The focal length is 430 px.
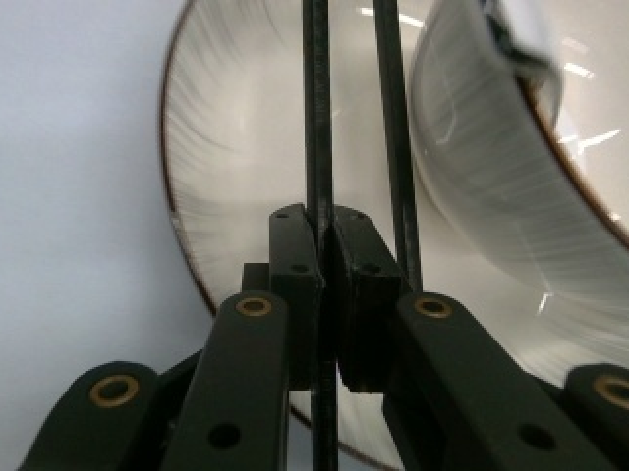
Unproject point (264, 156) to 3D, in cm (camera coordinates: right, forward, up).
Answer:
(-1.6, 13.2, 2.5)

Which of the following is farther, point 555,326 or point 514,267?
point 555,326

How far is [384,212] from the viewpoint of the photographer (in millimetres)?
145

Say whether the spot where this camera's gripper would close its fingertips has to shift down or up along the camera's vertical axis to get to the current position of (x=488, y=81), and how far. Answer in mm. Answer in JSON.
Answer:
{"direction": "up", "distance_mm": 33}

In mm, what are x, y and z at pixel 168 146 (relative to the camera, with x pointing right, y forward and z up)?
(-34, 96, 21)

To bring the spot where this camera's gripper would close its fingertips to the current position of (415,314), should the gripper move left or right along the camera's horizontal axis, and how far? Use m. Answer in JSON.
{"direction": "right", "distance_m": 0.018}

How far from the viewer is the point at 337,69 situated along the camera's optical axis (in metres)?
0.150

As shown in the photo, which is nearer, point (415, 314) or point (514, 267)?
point (415, 314)

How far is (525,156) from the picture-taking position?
8.9 centimetres

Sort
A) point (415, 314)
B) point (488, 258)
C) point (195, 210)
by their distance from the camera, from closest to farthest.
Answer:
point (415, 314), point (195, 210), point (488, 258)

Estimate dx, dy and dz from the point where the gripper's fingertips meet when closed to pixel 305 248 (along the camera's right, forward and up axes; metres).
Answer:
(-0.001, -0.025, -0.001)

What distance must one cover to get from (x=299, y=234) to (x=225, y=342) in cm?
3.4

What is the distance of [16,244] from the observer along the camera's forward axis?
0.349ft

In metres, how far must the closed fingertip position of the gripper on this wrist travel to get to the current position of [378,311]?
0.036

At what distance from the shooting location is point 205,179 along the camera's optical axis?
0.113 metres

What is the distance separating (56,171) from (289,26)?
8.6cm

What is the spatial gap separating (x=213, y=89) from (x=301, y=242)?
0.060 meters

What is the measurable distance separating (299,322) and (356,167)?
0.258ft

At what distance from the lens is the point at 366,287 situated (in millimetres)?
79

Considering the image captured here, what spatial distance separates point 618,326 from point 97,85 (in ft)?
0.611

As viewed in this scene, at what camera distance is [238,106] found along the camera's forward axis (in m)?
0.130

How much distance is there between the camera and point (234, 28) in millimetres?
124

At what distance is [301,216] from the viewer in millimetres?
101

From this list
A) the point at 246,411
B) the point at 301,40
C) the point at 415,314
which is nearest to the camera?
the point at 246,411

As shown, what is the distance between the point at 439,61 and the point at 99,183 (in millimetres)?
96

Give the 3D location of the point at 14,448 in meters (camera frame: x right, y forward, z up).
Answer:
(-0.074, 0.097, -0.052)

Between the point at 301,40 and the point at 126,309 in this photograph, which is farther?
the point at 301,40
